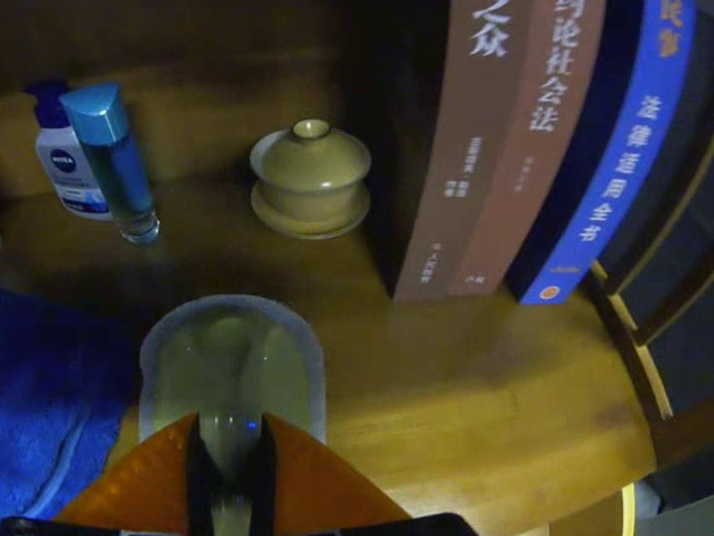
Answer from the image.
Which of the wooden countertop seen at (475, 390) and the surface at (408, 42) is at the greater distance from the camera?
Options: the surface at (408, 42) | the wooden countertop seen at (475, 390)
the wooden countertop seen at (475, 390)
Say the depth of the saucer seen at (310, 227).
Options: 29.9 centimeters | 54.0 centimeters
29.9 centimeters
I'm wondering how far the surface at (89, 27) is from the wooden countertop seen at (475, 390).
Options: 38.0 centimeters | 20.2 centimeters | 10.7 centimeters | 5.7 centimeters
38.0 centimeters
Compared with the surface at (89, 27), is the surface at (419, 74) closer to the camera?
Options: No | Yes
Yes
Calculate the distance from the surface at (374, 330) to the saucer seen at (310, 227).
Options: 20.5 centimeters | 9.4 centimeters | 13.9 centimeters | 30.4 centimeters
9.4 centimeters
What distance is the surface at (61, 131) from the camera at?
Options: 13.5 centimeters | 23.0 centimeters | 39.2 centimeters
23.0 centimeters
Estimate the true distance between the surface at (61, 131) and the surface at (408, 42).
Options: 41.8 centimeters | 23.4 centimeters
23.4 centimeters
